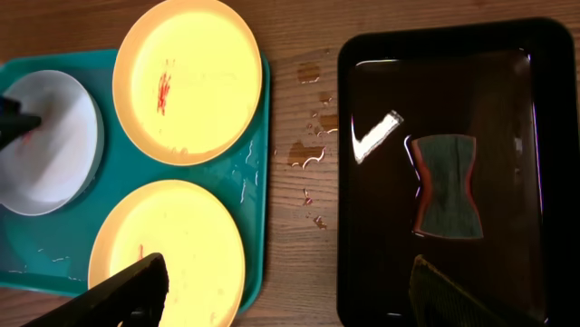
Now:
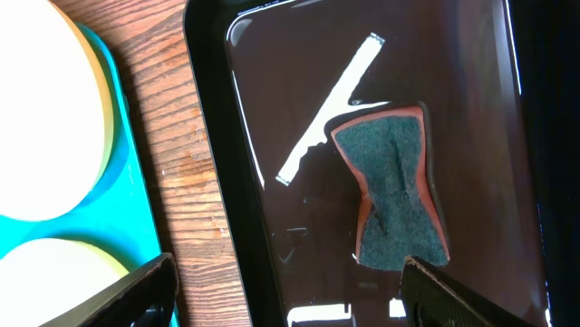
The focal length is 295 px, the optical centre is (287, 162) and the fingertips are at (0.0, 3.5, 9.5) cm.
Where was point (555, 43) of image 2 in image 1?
[559, 112]
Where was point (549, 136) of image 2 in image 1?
[553, 165]
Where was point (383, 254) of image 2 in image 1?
[439, 224]
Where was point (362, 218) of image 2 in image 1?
[425, 198]
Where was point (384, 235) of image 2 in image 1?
[442, 211]
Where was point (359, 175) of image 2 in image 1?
[426, 170]
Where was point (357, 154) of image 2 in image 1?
[430, 156]
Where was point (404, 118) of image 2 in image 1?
[465, 138]
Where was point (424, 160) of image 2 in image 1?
[473, 168]
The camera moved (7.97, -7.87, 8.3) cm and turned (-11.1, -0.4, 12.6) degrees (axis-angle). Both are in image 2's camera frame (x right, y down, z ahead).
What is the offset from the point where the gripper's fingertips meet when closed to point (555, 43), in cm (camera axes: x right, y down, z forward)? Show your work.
Same point in image 1: (559, 112)
Lens distortion: small
With the camera's turn undone = (559, 112) rotated by (11.1, 0.4, -12.6) degrees = (558, -15)
Parallax in y = -15 - 43 = -58 px
Pixels from centre = -15 - 162 = -177 px
Depth = (focal length × move down - pixels from centre × move ahead) / parallax = (295 × (-7.87) - (-177) × 8.3) / (-58) = (-2321.65 - (-1469.1)) / (-58) = -852.55 / (-58) = 14.7 cm
Right of the camera ≈ 13.5 cm
Down from the camera ≈ -6.0 cm
Offset = (right, down, depth) - fingertips = (13.5, -6.0, 14.7) - (0.0, 3.5, 9.5) = (13.5, -9.5, 5.2) cm
Between the fingers? no
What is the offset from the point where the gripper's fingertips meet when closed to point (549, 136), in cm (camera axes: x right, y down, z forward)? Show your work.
Same point in image 1: (553, 165)
Lens distortion: small
With the camera's turn undone = (553, 165) rotated by (11.1, 0.4, -12.6) degrees = (554, 46)
Parallax in y = 46 - 136 = -90 px
Pixels from centre = 46 - 162 = -116 px
Depth = (focal length × move down - pixels from centre × move ahead) / parallax = (295 × (-7.87) - (-116) × 8.3) / (-90) = (-2321.65 - (-962.8)) / (-90) = -1358.85 / (-90) = 15.1 cm
Right of the camera ≈ 13.6 cm
Down from the camera ≈ -1.3 cm
Offset = (right, down, depth) - fingertips = (13.6, -1.3, 15.1) - (0.0, 3.5, 9.5) = (13.6, -4.8, 5.6) cm
Between the fingers? no
